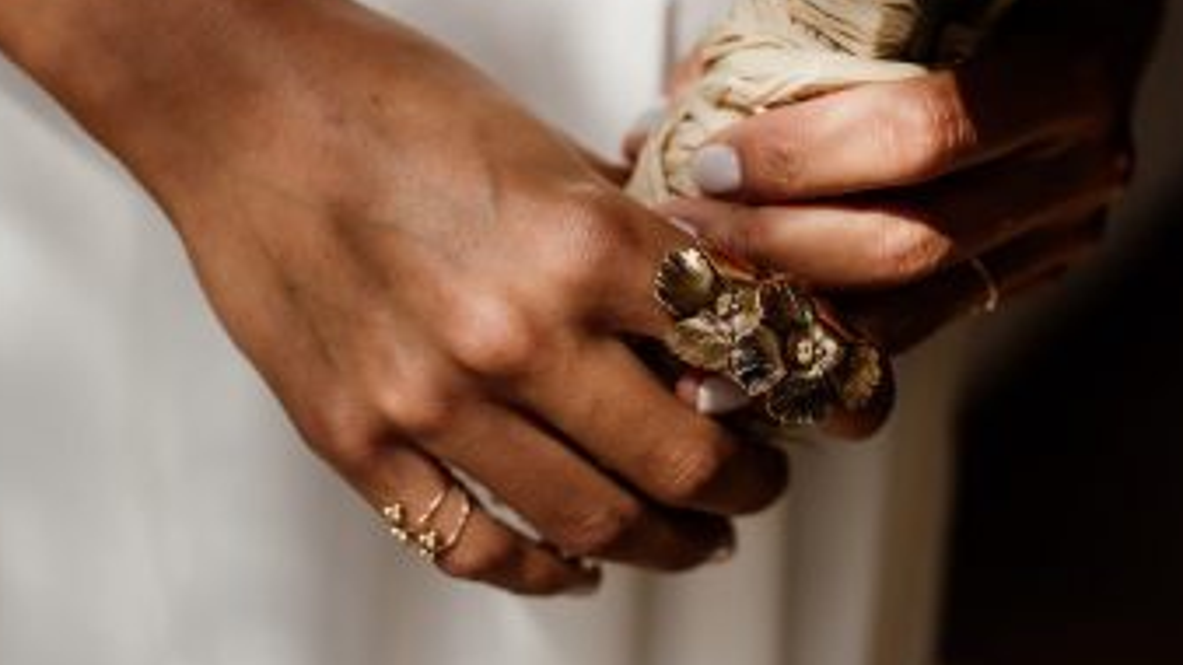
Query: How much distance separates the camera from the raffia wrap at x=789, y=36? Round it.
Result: 68 centimetres.
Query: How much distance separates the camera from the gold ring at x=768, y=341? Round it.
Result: 66 centimetres.
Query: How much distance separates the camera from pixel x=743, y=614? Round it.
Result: 79 centimetres.
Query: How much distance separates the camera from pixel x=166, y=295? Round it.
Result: 74 centimetres.
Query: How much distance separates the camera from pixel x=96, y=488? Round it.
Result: 76 centimetres.
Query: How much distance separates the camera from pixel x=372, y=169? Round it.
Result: 65 centimetres.
